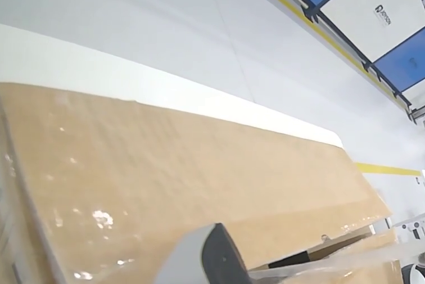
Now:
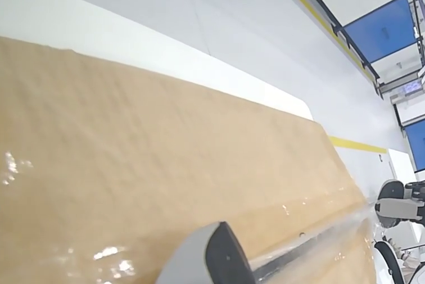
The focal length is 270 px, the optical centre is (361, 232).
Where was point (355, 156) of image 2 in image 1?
[390, 181]
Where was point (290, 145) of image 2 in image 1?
[313, 164]
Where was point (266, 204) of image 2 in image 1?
[288, 211]
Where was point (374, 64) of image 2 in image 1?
[405, 92]
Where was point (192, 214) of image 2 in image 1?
[225, 216]
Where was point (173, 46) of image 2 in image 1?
[220, 96]
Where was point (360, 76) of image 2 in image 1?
[392, 105]
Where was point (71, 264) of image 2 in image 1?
[134, 244]
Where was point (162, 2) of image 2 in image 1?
[214, 63]
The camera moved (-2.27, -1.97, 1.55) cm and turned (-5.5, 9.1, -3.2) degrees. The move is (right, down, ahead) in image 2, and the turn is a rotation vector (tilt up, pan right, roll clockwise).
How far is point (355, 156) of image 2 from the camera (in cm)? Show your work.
Match in image 1: (390, 181)
Lens distortion: small
Without the rotation = (390, 181) rotated by (5.5, -9.1, 3.2) degrees = (351, 154)
Shift in x = 351 − 355 = -4 px, too small to triangulate
Depth by eye ≈ 318.2 cm
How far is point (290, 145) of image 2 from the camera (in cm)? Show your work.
Match in image 1: (313, 164)
Lens distortion: small
Without the rotation = (313, 164) rotated by (5.5, -9.1, 3.2) degrees = (270, 128)
Shift in x = 270 − 290 = -20 px
Pixels from centre = 270 − 361 = -91 px
Depth = (focal length × move right − pixels from centre × move ahead) / shift = (270 × (-2.27) − (-91) × 1.55) / (-20) = (-612.9 − (-141.05)) / (-20) = -471.85 / (-20) = 23.6 cm
